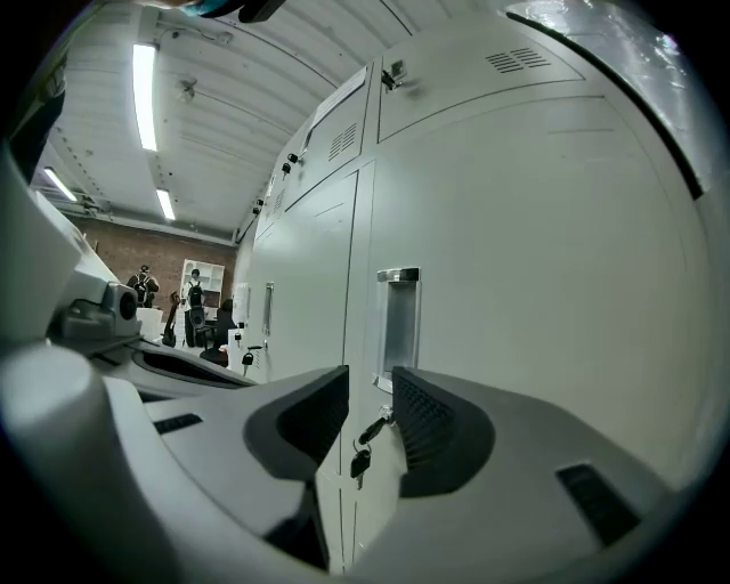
please estimate depth for point (306, 353)
A rough figure will do. Write numbers in words.
Twenty-three centimetres
What's the distance from my viewpoint to point (283, 218)? A rough figure will do. Write numbers in words.
Thirty-eight centimetres
Point (325, 335) vs point (491, 186), which is nearer the lens?
Point (491, 186)
